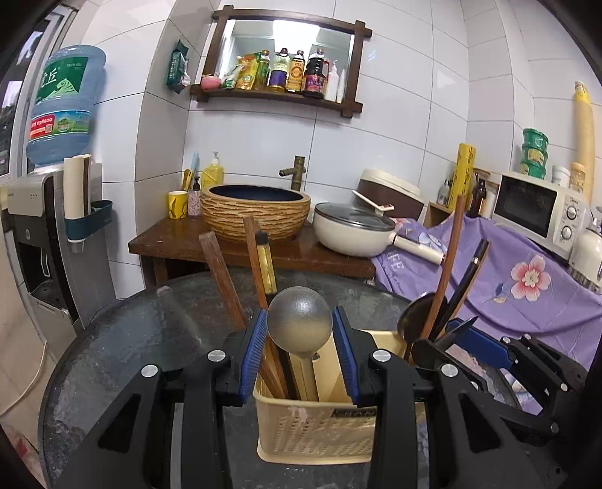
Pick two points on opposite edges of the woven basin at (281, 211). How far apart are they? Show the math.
True span: about 33.5 cm
Edge pixels: (202, 211), (307, 215)
Span in the image = sqrt((307 - 202)^2 + (215 - 211)^2) = 105 px
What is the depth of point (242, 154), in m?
0.952
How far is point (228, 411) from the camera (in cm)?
22.2
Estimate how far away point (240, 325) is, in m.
0.110
